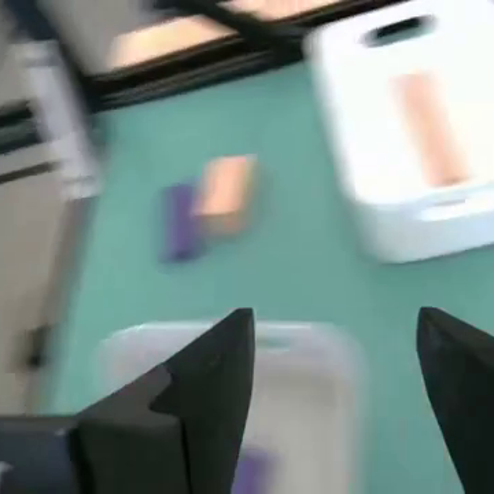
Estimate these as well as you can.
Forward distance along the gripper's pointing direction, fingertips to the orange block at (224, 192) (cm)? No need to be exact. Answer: About 25 cm
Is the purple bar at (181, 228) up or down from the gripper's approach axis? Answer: Down
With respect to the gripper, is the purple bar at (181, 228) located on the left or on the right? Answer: Left
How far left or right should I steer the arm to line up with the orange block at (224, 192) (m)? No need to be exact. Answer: 0.06 m left
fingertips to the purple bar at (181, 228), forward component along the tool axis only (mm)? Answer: About 247 mm
